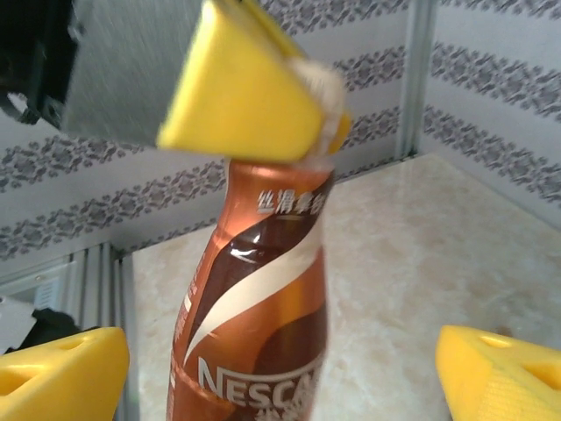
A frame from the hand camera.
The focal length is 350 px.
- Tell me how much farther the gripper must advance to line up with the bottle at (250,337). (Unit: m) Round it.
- 0.01 m.
